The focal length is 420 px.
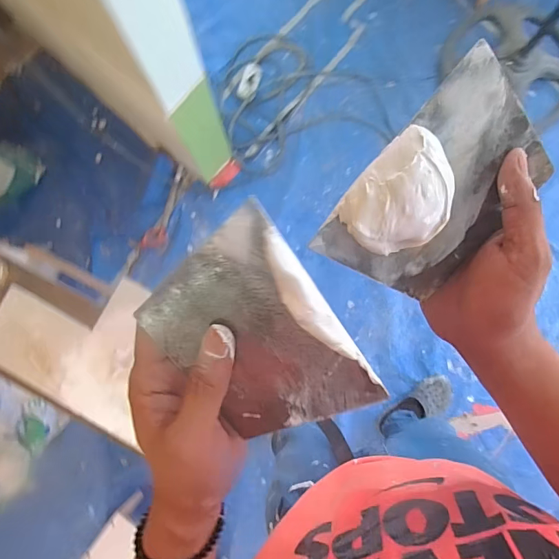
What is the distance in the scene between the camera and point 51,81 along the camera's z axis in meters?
1.455

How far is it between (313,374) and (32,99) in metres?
1.694

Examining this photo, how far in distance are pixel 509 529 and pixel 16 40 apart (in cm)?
195.1

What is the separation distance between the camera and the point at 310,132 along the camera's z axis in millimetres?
1490

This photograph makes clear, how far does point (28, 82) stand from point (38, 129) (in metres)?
0.175

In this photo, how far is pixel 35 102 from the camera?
1517mm

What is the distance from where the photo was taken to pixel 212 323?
9.63 inches

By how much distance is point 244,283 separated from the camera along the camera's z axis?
233mm

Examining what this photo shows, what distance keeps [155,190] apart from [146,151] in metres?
0.202

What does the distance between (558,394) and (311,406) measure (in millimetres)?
171

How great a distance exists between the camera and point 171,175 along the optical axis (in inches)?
55.46

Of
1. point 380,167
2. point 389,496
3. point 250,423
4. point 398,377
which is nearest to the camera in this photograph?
point 380,167

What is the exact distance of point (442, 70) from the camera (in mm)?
1481

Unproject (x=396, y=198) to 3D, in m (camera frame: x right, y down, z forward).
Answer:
(0.068, -0.047, 0.244)

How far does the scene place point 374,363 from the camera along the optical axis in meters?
1.421

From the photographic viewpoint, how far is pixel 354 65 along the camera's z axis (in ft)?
4.854

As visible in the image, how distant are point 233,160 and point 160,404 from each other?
4.195ft

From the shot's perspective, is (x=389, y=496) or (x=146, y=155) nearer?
(x=389, y=496)

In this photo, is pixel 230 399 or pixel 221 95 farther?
pixel 221 95

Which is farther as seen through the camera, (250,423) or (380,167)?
(250,423)

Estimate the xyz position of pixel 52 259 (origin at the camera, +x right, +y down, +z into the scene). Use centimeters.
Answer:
(-70.9, -6.3, 131.8)

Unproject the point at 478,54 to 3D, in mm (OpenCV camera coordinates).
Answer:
(109, -123, 232)

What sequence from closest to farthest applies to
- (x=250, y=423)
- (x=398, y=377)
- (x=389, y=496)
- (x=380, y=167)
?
(x=380, y=167), (x=250, y=423), (x=389, y=496), (x=398, y=377)
